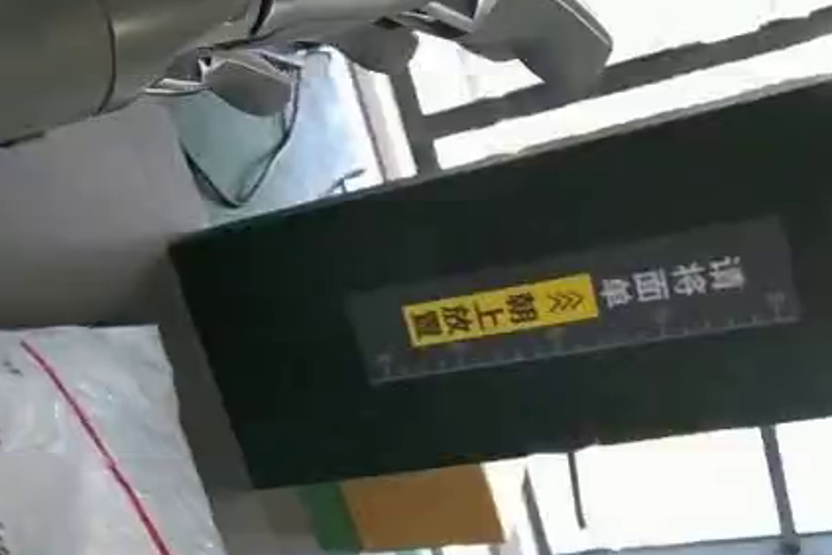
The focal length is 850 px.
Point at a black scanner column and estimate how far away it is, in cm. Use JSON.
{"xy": [653, 311], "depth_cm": 38.9}
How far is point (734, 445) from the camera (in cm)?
310.7
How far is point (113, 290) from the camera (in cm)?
42.0
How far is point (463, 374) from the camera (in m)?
0.432
